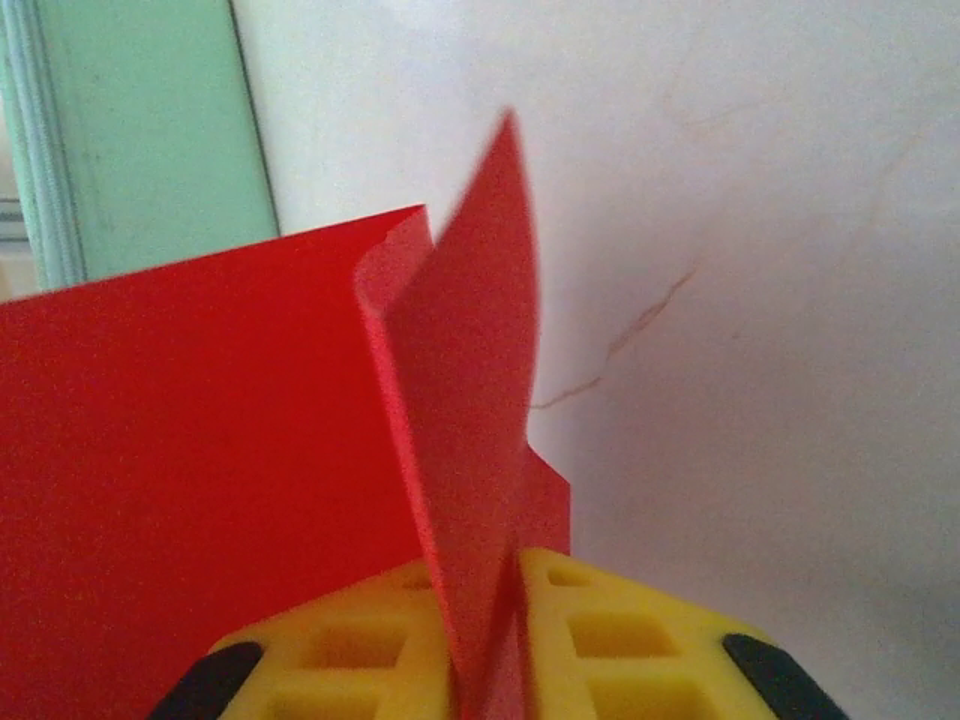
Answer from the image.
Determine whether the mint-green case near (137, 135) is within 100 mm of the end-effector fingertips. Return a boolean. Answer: False
